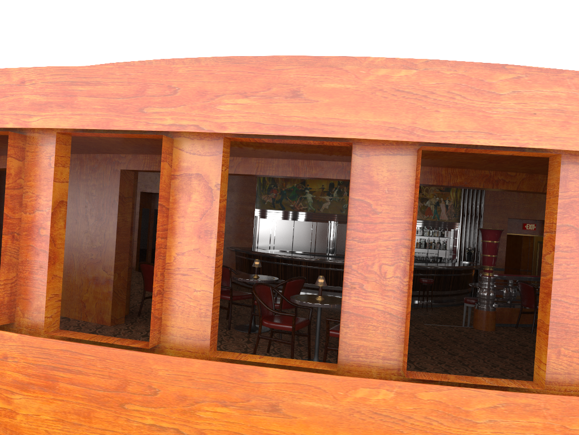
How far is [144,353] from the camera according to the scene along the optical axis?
3319 mm

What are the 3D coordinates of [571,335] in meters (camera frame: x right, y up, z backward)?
(1.81, -0.71, -3.21)

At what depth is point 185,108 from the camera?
3.26 meters

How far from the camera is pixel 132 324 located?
673 centimetres

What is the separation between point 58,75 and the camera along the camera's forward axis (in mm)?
3494

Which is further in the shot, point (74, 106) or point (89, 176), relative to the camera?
point (89, 176)

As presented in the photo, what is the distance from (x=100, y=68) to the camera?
3.41m

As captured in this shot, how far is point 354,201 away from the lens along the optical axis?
3.30 metres

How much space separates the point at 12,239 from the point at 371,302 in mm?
2705

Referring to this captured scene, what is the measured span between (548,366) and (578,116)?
1569 mm

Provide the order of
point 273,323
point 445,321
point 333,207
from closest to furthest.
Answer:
1. point 273,323
2. point 445,321
3. point 333,207

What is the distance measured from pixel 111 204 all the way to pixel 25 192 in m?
2.78

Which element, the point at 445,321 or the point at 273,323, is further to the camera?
the point at 445,321

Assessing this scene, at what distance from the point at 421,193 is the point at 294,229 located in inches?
158

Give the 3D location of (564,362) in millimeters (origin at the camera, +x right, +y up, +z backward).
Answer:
(1760, -882, -3215)

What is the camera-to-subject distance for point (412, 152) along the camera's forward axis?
10.7 feet

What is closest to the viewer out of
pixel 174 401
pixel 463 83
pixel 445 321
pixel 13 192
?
pixel 463 83

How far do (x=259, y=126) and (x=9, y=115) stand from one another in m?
1.89

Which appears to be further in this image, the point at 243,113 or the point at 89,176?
the point at 89,176

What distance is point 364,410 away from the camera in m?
3.08

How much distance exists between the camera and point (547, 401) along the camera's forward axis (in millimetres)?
3005

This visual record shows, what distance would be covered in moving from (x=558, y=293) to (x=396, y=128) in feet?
4.91

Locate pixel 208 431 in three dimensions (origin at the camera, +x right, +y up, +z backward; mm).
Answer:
(-522, -1329, -3227)
